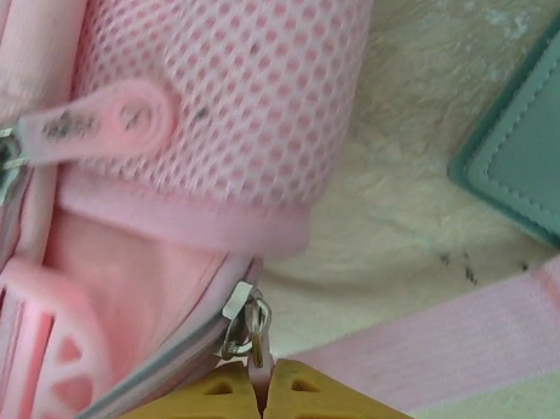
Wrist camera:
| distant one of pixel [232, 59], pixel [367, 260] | Pixel [367, 260] |
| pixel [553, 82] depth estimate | 121 millimeters |
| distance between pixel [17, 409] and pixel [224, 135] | 63 millimeters |
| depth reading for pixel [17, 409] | 85 millimeters |
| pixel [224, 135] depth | 83 millimeters |
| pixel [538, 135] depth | 124 millimeters |
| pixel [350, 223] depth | 158 millimeters |
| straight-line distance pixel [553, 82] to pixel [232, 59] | 85 millimeters |
